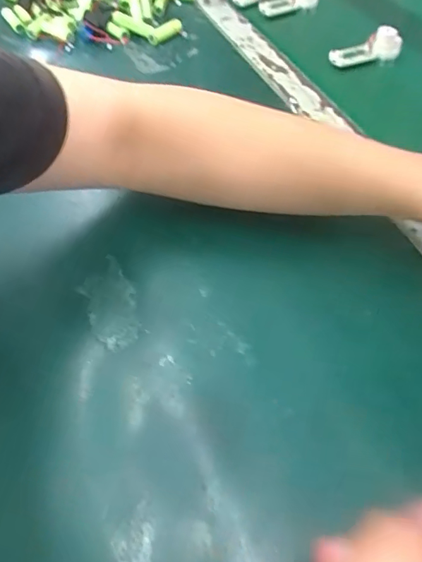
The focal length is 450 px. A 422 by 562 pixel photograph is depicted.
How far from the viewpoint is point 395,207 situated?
33.3cm

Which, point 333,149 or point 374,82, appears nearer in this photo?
point 333,149

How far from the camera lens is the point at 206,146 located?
333 mm

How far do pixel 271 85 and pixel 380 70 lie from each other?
163 millimetres

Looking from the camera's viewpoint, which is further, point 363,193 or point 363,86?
point 363,86

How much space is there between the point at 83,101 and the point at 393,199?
0.757 feet

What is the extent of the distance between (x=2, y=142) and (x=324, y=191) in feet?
0.72

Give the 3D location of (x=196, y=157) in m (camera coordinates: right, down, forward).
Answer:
(-0.011, -0.092, 0.335)

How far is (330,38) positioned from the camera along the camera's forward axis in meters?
0.67

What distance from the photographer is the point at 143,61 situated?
53.5cm

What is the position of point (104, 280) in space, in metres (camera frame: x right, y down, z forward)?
(-0.081, -0.001, 0.341)

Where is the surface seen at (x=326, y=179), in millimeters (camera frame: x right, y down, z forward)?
(85, -75, 331)

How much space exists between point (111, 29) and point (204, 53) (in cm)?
12.5

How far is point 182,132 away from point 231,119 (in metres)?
0.04

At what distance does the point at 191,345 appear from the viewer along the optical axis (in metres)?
0.31

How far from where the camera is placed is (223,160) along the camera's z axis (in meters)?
0.34

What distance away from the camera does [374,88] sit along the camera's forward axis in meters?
0.59

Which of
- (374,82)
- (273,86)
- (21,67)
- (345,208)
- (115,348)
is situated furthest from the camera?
(374,82)

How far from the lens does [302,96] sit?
495mm

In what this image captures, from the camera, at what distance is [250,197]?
35.2cm

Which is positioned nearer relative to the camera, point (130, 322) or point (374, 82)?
point (130, 322)

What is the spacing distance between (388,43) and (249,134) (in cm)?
34.3

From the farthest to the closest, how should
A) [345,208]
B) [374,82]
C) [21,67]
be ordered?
[374,82] > [345,208] > [21,67]
